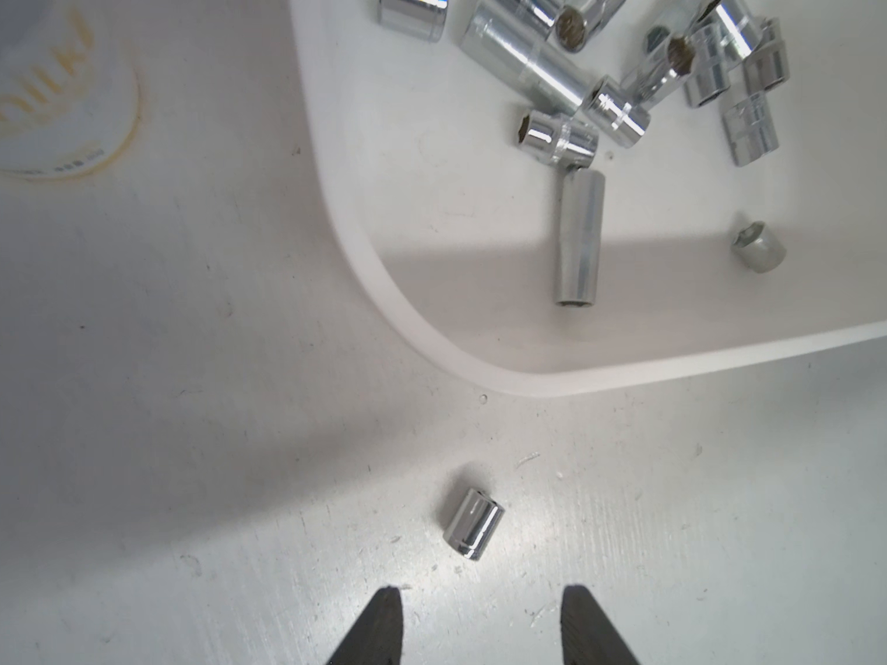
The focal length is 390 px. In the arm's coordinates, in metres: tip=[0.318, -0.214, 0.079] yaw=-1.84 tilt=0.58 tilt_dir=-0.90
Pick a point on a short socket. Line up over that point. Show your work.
Short socket: pixel (757, 246)
Spot straight below the gripper: (398, 505)
Error right in the picture: about 0.181 m
Error up in the picture: about 0.107 m
Picture right, in the arm's axes = (cos(yaw), sin(yaw)) = (cos(-1.84), sin(-1.84)) = (-0.266, -0.964)
Picture up, in the arm's axes = (-sin(yaw), cos(yaw)) = (0.964, -0.266)
Move = error right * picture right + error up * picture up = 0.181 * (-0.266, -0.964) + 0.107 * (0.964, -0.266) = (0.055, -0.203) m
Target = tip + move = (0.318, -0.214) + (0.055, -0.203) = (0.373, -0.417) m
Distance to move = sqrt(0.055^2 + (-0.203)^2) = 0.210 m
Lined up to begin with (within 0.02 m)? 0.210 >= 0.02, so no
